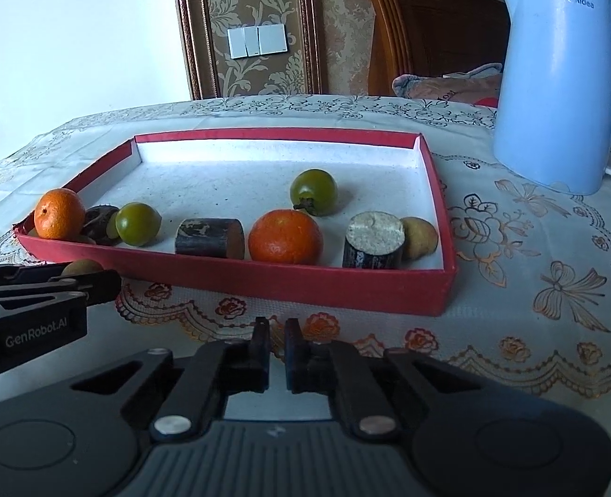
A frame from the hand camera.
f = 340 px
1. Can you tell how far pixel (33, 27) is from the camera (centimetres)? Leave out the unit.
57.6
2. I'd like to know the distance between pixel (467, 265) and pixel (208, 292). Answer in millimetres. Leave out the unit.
166
